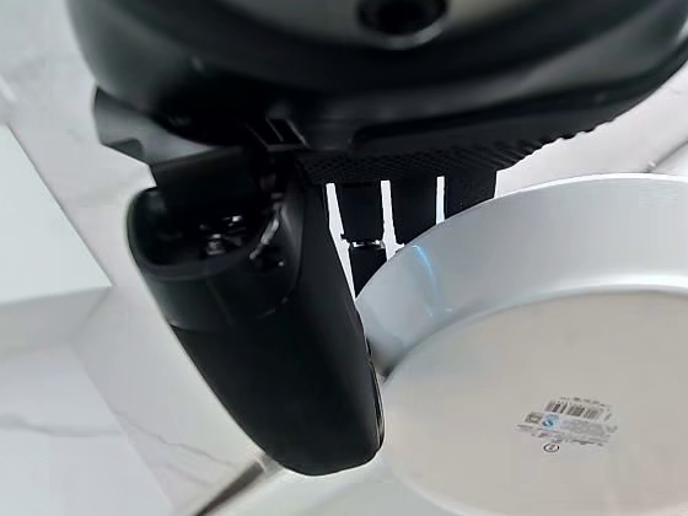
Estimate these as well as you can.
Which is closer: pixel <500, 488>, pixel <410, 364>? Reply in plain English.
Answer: Pixel <410, 364>, it seems.
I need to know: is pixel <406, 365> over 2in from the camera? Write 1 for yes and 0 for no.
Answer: 1
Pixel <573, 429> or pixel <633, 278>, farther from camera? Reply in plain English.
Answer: Pixel <573, 429>, it's more distant.
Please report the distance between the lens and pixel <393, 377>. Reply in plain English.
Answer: I'd estimate 4in.
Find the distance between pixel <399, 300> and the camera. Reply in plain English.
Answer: Maybe 4in.
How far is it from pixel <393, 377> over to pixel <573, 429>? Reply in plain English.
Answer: Around 3in.
